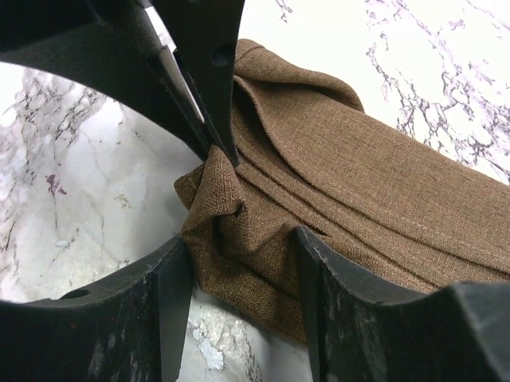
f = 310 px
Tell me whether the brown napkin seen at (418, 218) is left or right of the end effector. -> right
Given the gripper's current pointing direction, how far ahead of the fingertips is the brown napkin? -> approximately 1.7 cm
